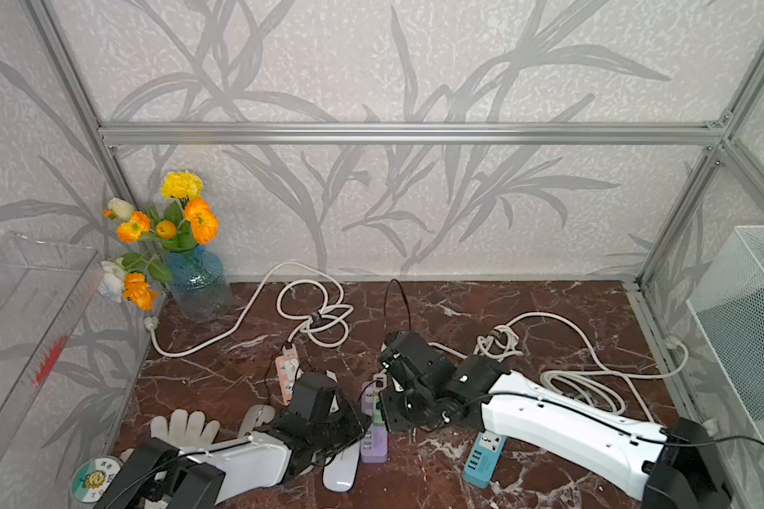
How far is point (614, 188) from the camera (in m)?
1.09
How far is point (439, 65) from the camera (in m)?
0.89
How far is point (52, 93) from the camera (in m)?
0.86
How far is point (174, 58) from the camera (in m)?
0.87
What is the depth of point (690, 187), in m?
1.05
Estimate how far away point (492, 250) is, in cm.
121.7
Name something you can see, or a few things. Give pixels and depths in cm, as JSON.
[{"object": "short black usb cable", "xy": [492, 504], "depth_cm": 88.4}, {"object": "blue glass vase", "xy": [201, 292], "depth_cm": 108.5}, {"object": "grey wireless mouse", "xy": [256, 413], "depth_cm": 97.5}, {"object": "orange yellow artificial flowers", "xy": [184, 220], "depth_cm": 80.8}]
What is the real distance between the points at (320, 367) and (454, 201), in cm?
46.8
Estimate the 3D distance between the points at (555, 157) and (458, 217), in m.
0.24
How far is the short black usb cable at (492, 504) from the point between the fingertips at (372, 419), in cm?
25.9
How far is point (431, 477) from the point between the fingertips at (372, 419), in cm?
15.0
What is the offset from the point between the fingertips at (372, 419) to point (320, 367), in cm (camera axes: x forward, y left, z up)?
14.8, 11.3, 8.4
